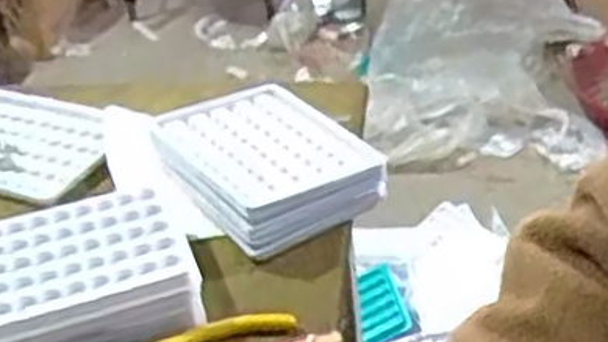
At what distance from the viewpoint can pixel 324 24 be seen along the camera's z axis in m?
2.440

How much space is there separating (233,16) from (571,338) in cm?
225.0

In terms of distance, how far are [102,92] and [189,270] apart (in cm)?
25.7

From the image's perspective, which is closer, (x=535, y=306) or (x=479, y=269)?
(x=535, y=306)

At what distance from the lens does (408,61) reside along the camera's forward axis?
78.76 inches

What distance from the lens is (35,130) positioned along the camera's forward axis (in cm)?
67.4

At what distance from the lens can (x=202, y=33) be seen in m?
2.479

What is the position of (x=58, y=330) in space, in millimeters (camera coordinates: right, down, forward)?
(-115, 76, 485)

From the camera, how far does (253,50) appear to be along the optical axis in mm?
2389

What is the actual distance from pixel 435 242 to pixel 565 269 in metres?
0.792

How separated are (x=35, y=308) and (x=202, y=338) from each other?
80 millimetres

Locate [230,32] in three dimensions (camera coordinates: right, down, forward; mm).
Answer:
(-175, -343, 2469)

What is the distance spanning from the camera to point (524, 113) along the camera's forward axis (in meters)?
1.970

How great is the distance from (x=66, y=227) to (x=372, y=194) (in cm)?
16.9

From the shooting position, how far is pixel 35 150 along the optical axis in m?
0.654

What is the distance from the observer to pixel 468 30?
2060 millimetres

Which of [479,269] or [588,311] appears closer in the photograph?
[588,311]

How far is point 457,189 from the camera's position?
1860 mm

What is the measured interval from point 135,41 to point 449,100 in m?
0.786

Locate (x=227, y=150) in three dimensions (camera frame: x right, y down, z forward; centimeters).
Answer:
(-4.4, -1.2, 59.3)
